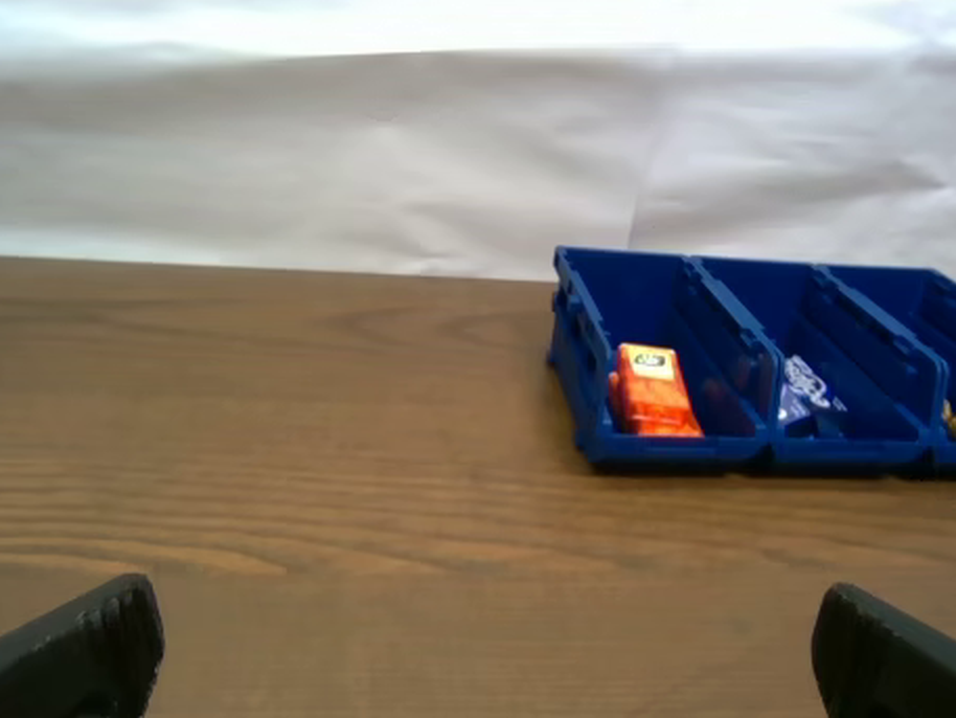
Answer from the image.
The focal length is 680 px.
Input: What is the lateral distance, with direction, from the gripper tips to the orange pack at (657, 388)?
A: 9.0 centimetres right
B: 9.0 centimetres left
Output: A
Input: From the jaws, how far left or right is the tray at (597, 338)?
A: 5.3 centimetres right
B: 5.3 centimetres left
Output: A
Input: From the fingertips, how far forward (along the gripper axis) is the tray at (597, 338)?
A: 58.5 centimetres
B: 29.2 centimetres
C: 14.6 centimetres
D: 7.3 centimetres
Output: B
Input: If the end effector travels 50 centimetres straight along where it's pointed, does it stop short of the orange pack at (657, 388)?
A: No
B: Yes
Output: A
